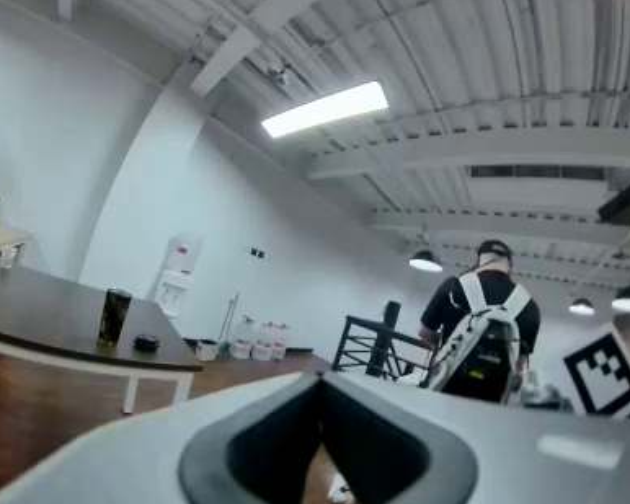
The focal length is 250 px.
> depth from camera for the surface at (423,128)
Round it. Reply in plain English.
The surface at (423,128) is at a depth of 7 ft.
> what depth is the surface at (170,113) at
Round it. Reply in plain English.
The z-distance from the camera to the surface at (170,113) is 6 ft.
> Determine the distance from the surface at (108,69) to the surface at (423,128). Round it. Reply in plain English.
The distance separating the surface at (108,69) and the surface at (423,128) is roughly 10 ft.
> Estimate how far from the lens the surface at (142,149) is. Round it. Reply in plain English.
Looking through the camera, the surface at (142,149) is about 6 ft away.
> Relative to the camera, is the surface at (361,193) farther off than the surface at (108,69)? True or false?
true
> Tell me the distance from the viewpoint to the surface at (201,72). Round it. Reply in plain English.
The distance from the camera to the surface at (201,72) comes out to 6 ft.
> Estimate depth: the surface at (335,221). Round it. Reply in plain English.
The distance from the camera to the surface at (335,221) comes out to 13 ft.
